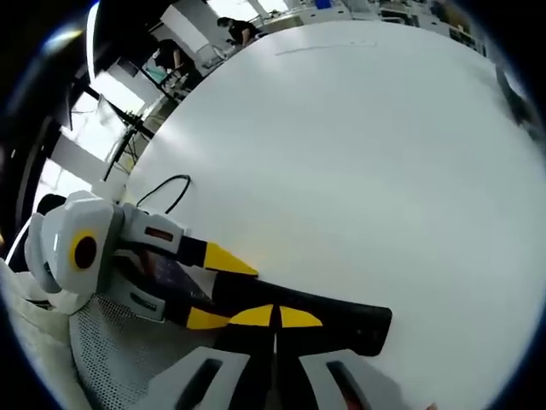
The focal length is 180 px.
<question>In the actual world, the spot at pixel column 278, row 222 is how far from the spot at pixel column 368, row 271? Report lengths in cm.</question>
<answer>9.3 centimeters</answer>
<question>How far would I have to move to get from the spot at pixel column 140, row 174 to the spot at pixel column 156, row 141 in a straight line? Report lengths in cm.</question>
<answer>15.3 centimeters</answer>
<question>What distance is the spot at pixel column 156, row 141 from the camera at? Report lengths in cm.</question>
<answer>51.8 centimeters</answer>
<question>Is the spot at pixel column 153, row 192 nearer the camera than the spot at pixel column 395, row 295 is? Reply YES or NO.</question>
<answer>NO</answer>
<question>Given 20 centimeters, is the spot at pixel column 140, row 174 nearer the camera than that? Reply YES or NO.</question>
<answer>NO</answer>
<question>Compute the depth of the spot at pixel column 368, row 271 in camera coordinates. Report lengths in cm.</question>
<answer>12.1 centimeters</answer>
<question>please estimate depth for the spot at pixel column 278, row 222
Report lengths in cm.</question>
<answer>17.2 centimeters</answer>
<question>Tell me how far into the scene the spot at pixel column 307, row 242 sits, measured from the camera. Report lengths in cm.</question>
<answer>15.2 centimeters</answer>
